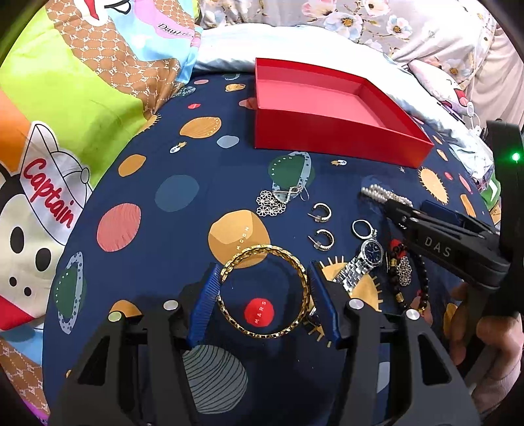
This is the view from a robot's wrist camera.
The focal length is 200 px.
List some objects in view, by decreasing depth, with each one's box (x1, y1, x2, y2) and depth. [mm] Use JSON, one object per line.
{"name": "red box", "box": [255, 58, 434, 168], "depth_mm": 274}
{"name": "black bead bracelet", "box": [388, 243, 429, 317], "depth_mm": 146}
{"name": "silver wristwatch", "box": [333, 220, 384, 294], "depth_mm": 144}

